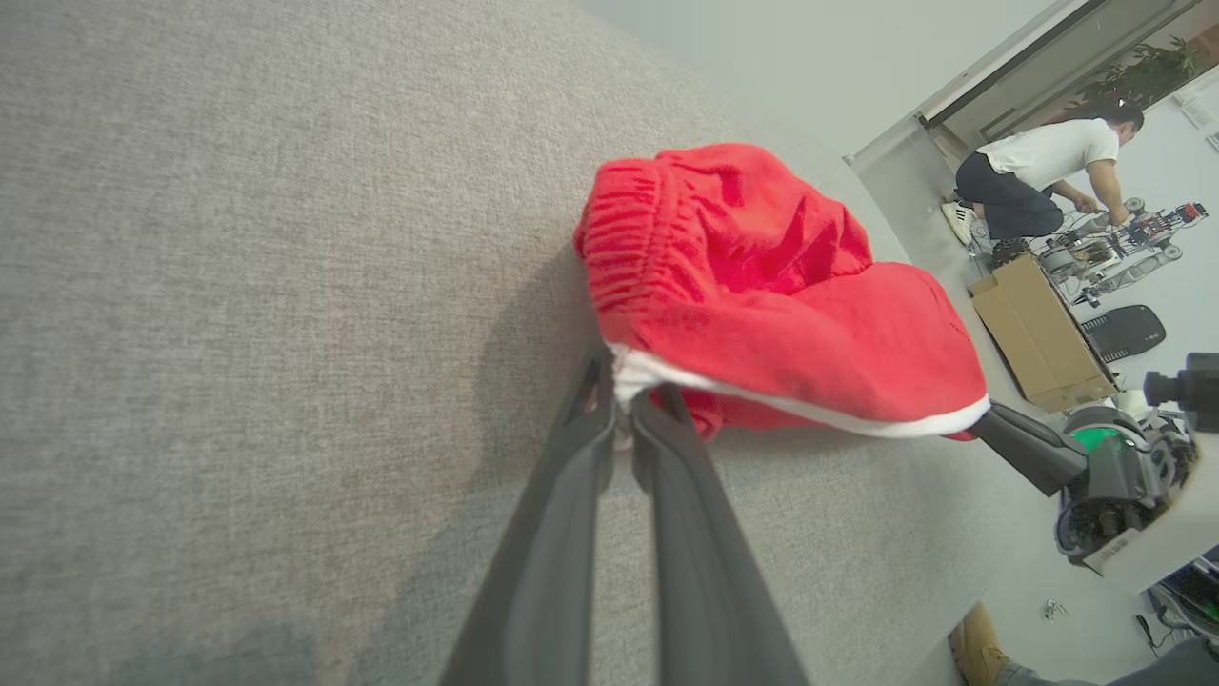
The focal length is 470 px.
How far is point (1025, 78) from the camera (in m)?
3.563
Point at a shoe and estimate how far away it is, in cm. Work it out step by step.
Location: (979, 658)
Edge pixels: (955, 659), (997, 640)
Size in pixels = sqrt((997 - 955)**2 + (659 - 640)**2) = 46 px
Real size ~ 8.2 cm
Depth = focal length * real size / size in pixels = 470 * 8.2 / 46 = 83.8 cm
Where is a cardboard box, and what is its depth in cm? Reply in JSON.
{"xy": [1064, 377], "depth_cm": 182.6}
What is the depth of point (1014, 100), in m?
3.586
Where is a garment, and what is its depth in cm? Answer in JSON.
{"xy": [1051, 151], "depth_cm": 231.8}
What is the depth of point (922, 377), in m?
0.233
